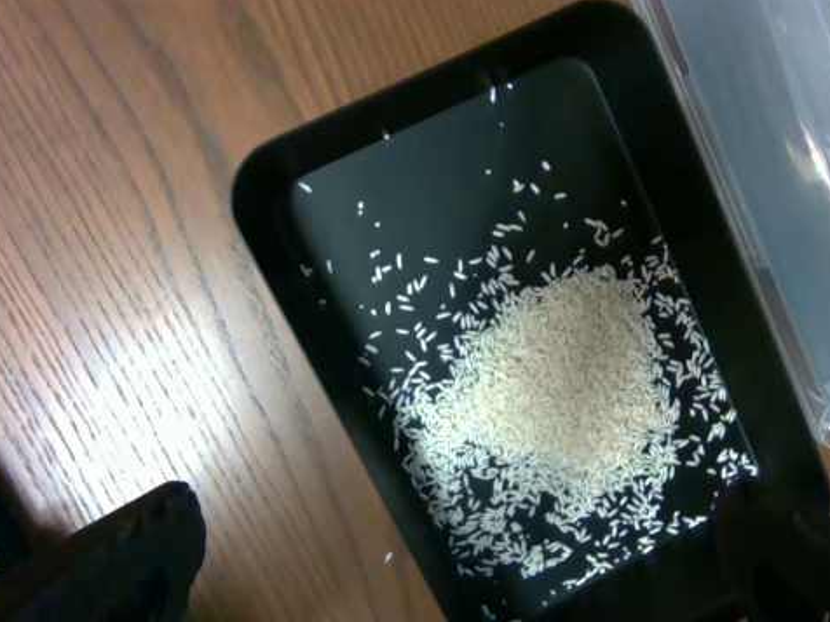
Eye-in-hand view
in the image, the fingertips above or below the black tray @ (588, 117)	below
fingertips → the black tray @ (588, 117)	22.3 cm
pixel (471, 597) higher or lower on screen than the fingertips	lower
